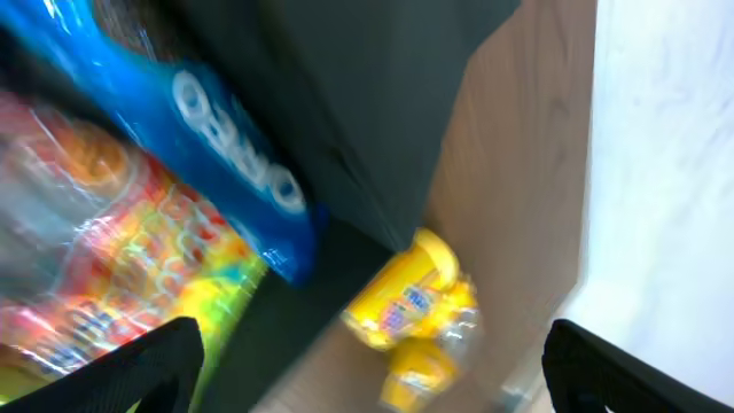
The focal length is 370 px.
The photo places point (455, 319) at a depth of 14.6 inches.
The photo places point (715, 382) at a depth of 29.8 inches.
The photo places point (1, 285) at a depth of 5.3 inches.
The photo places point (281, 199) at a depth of 7.4 inches.
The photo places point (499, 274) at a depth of 20.0 inches.
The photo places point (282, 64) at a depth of 4.9 inches.
